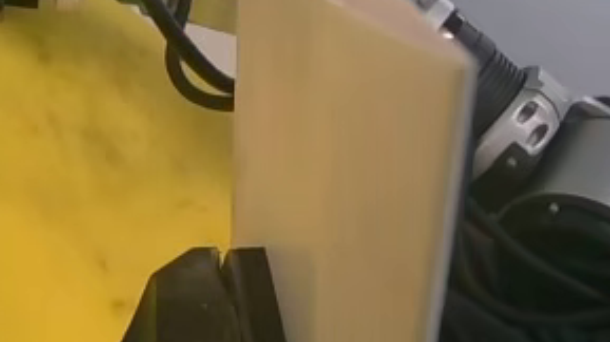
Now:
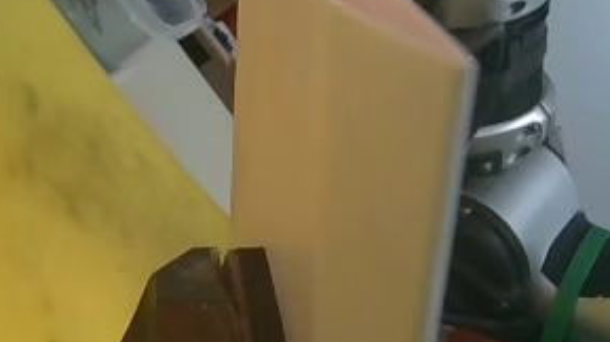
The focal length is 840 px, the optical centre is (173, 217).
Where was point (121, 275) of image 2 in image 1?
[184, 211]
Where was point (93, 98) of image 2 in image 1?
[113, 33]
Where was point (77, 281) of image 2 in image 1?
[130, 230]
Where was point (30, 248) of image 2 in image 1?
[69, 206]
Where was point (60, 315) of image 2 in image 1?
[117, 271]
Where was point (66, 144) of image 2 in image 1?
[90, 88]
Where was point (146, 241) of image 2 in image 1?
[202, 170]
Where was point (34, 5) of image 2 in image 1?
out of view
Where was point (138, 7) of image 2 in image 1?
out of view
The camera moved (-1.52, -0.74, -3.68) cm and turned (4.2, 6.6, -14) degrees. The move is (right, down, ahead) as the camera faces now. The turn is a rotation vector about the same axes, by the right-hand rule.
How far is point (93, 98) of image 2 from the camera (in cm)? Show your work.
Match in image 1: (113, 33)
Lens distortion: small
Without the rotation = (113, 33) rotated by (-4.2, -6.6, 14) degrees = (56, 74)
Disparity in x = 56 - 93 = -37 px
Pixels from centre = 56 - 173 = -117 px
Depth = (focal length * move right - pixels from centre * move ahead) / disparity = (840 * (-1.52) - (-117) * (-3.68)) / (-37) = (-1276.8 - 430.56) / (-37) = -1707.36 / (-37) = 46.1 cm
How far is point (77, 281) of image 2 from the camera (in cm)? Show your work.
Match in image 1: (130, 230)
Lens distortion: small
Without the rotation = (130, 230) rotated by (-4.2, -6.6, 14) degrees = (23, 269)
Disparity in x = 23 - 77 = -54 px
Pixels from centre = 23 - 173 = -150 px
Depth = (focal length * move right - pixels from centre * move ahead) / disparity = (840 * (-1.52) - (-150) * (-3.68)) / (-54) = (-1276.8 - 552) / (-54) = -1828.8 / (-54) = 33.9 cm
